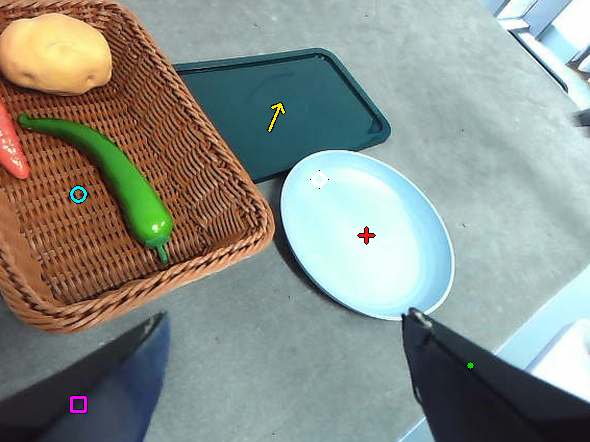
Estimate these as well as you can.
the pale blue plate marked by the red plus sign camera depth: 502 mm
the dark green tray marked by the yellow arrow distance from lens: 557 mm
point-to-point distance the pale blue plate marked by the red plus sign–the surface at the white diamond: 78 mm
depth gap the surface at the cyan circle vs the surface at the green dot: 292 mm
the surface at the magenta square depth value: 82 mm
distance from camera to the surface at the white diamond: 512 mm
